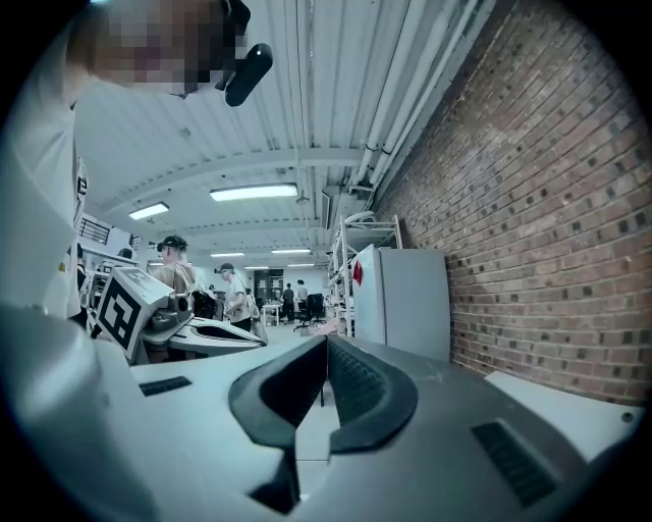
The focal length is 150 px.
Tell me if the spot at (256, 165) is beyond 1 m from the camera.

Yes

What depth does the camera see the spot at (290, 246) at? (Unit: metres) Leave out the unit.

3.83

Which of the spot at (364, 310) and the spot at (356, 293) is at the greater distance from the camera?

spot at (356, 293)

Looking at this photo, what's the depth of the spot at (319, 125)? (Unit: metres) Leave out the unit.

1.31

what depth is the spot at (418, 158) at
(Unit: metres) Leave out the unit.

1.13

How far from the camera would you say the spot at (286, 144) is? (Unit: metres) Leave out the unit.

1.50

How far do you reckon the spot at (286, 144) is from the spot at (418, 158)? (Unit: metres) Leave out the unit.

1.41

